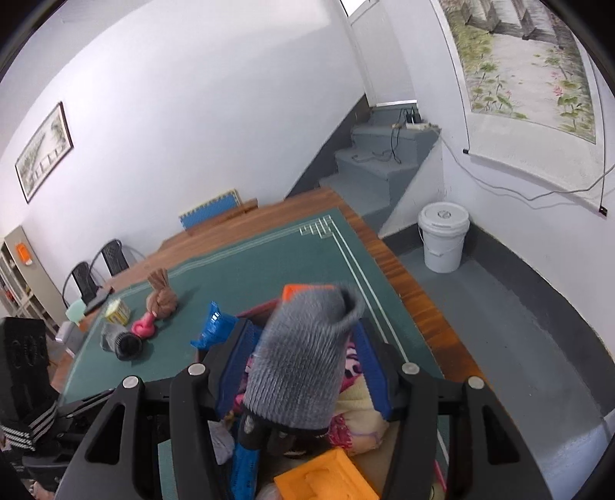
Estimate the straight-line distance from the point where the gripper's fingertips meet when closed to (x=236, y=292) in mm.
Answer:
295

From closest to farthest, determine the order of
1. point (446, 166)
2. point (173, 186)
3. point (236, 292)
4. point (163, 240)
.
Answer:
point (236, 292) < point (446, 166) < point (173, 186) < point (163, 240)

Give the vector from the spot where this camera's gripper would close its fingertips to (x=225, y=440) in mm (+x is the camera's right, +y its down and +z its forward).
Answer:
(-63, 105, 11)

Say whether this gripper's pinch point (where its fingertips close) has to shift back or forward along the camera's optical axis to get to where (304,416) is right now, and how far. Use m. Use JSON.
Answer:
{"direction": "back", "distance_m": 0.030}

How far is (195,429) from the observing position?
0.152ft

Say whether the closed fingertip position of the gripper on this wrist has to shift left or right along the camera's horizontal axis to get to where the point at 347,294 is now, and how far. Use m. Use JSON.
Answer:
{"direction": "right", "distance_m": 0.027}

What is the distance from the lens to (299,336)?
119 millimetres

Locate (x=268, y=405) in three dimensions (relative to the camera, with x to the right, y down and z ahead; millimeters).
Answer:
(-17, 70, 100)

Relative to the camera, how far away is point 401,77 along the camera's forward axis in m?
1.159

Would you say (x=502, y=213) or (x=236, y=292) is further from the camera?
(x=502, y=213)

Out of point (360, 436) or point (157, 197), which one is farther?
point (157, 197)

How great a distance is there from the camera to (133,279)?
0.641 m

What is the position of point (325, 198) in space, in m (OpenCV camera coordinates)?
(0.062, -0.178, 0.635)

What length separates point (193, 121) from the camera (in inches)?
60.55

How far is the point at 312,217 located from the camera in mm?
553

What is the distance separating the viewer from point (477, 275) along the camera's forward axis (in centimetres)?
110.6

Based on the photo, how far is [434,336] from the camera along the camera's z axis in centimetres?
22.4

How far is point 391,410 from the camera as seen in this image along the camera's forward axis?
0.060 metres

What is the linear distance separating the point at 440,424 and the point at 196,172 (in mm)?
2147

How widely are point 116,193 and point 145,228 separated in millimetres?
483

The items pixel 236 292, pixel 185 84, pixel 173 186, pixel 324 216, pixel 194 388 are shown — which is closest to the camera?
pixel 194 388

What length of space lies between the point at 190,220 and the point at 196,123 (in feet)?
2.861

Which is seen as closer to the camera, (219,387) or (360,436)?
(219,387)

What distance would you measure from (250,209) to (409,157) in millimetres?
1231

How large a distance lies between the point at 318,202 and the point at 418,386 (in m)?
0.600

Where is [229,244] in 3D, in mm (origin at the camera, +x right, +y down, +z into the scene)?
(-186, -46, 580)

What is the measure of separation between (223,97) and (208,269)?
1.724 meters
